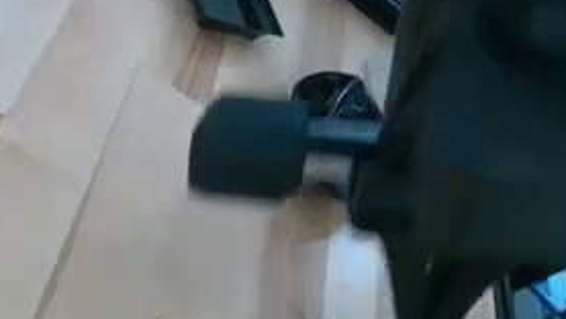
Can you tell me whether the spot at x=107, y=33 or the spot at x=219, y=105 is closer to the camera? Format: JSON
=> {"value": "spot at x=219, y=105"}
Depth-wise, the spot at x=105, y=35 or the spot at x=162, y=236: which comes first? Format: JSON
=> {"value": "spot at x=162, y=236"}
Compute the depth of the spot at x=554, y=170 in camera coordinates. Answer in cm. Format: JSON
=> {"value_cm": 17.8}
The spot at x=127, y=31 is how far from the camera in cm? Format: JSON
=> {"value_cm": 35.3}
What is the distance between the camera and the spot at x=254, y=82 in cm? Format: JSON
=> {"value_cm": 40.5}
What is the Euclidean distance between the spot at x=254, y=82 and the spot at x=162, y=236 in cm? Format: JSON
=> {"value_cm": 14.4}
